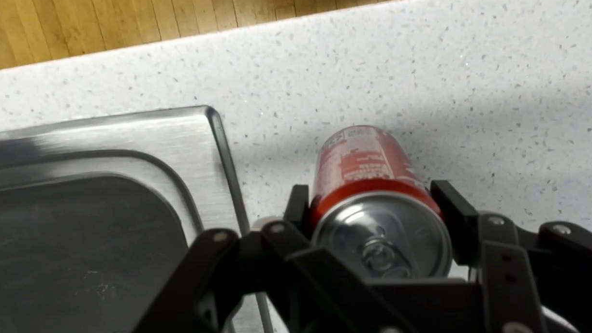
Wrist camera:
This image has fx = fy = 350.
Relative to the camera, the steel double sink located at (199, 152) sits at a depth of 23.4 centimeters.
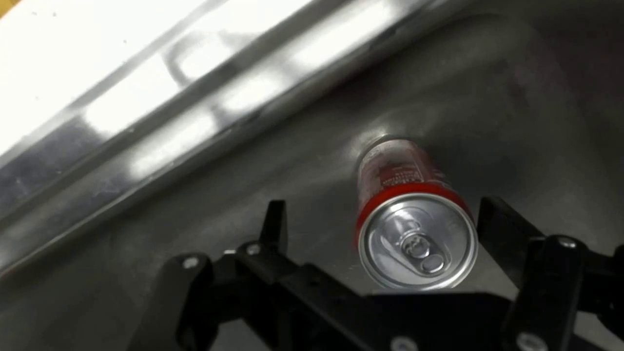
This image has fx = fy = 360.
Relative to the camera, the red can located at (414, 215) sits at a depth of 14.9 centimeters.
